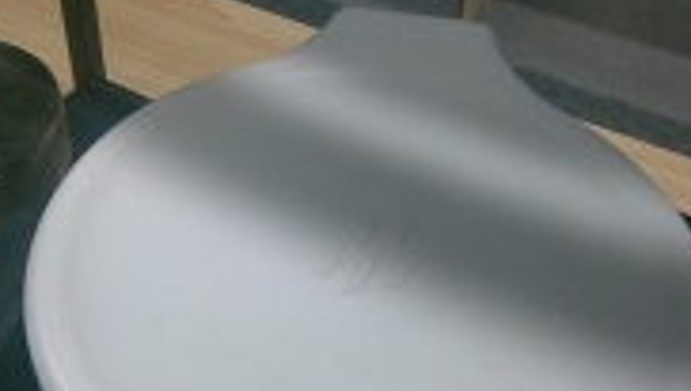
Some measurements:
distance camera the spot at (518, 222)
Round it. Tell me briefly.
The spot at (518, 222) appears at a camera distance of 3 in.
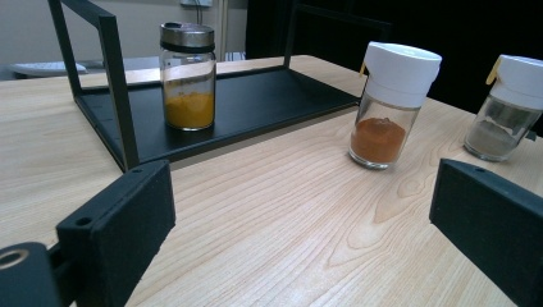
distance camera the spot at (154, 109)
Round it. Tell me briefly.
The spot at (154, 109) appears at a camera distance of 17 in.
